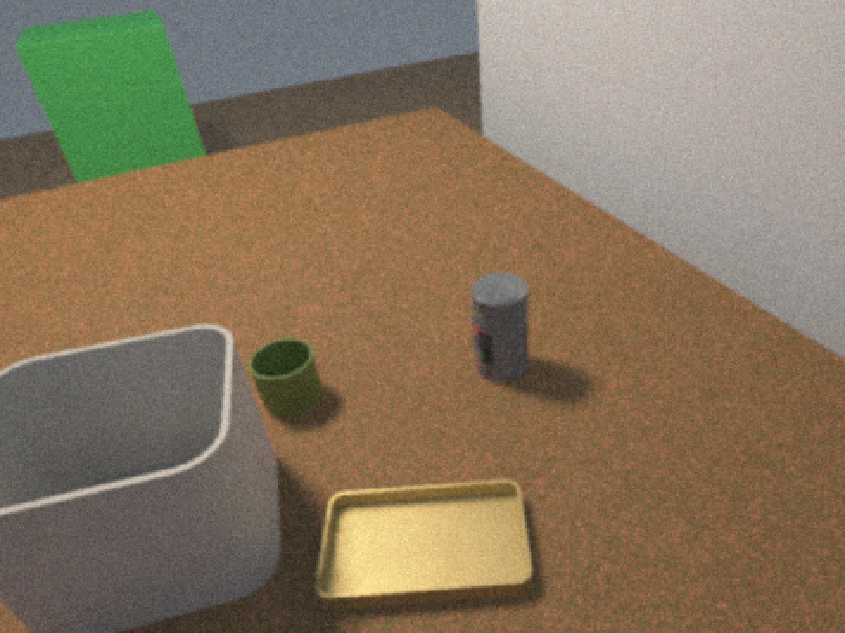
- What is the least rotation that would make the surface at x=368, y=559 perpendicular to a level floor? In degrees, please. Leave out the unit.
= 90
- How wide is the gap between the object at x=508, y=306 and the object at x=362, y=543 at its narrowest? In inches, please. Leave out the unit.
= 6.3
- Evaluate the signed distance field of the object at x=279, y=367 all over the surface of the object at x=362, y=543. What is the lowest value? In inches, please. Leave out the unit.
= 5.9
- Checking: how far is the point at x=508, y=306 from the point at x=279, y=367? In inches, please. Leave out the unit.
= 11.8
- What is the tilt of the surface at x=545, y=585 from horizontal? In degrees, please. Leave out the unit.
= 0
